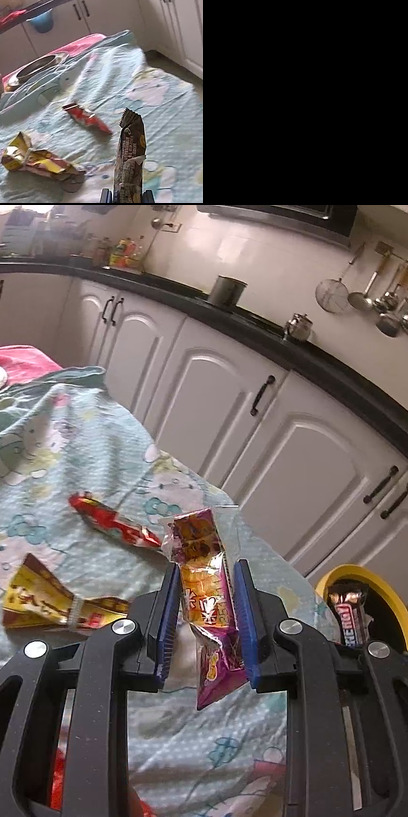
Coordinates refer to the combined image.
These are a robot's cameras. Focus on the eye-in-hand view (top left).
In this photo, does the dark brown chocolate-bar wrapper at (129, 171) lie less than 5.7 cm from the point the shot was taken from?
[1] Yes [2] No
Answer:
[2] No
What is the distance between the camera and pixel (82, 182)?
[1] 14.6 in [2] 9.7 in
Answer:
[2] 9.7 in
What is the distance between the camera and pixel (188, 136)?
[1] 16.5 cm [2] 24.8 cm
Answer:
[2] 24.8 cm
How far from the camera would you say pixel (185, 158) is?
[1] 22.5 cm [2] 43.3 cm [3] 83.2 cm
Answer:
[1] 22.5 cm
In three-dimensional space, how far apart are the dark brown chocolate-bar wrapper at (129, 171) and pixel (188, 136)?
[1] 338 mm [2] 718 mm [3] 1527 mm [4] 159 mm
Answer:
[4] 159 mm
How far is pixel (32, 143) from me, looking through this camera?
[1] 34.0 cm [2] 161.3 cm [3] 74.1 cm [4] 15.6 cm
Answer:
[1] 34.0 cm
